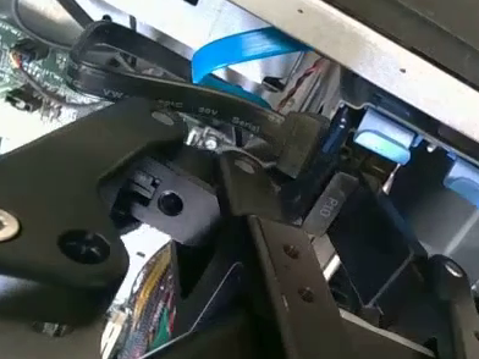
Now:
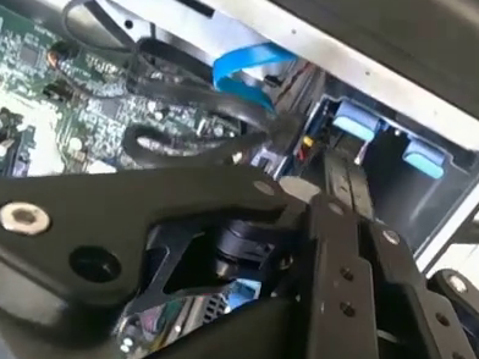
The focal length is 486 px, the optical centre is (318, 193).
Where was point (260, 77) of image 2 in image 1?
[258, 79]
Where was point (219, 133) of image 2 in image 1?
[212, 146]
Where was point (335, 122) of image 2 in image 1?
[357, 140]
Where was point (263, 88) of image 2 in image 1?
[262, 94]
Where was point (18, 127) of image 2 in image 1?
out of view
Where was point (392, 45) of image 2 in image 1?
[441, 31]
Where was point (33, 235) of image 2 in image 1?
on the gripper
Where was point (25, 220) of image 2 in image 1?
on the gripper
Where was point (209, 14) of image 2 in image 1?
out of view
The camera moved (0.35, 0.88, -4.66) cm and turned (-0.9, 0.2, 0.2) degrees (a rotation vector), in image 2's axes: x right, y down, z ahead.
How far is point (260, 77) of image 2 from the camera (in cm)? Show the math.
Match in image 1: (258, 79)
Lens distortion: small
Corrected for the turn = (258, 79) rotated by (0.9, -0.2, -0.2) degrees = (256, 71)
Shift in y = 71 - 77 = -6 px, too small to triangulate
Depth by eye ≈ 23.5 cm
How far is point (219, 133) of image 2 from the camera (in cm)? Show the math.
Match in image 1: (212, 146)
Lens distortion: small
Corrected for the turn = (212, 146) rotated by (0.9, -0.2, -0.2) degrees = (210, 139)
Shift in x = 210 - 219 = -9 px, too small to triangulate
Depth by eye ≈ 33.3 cm
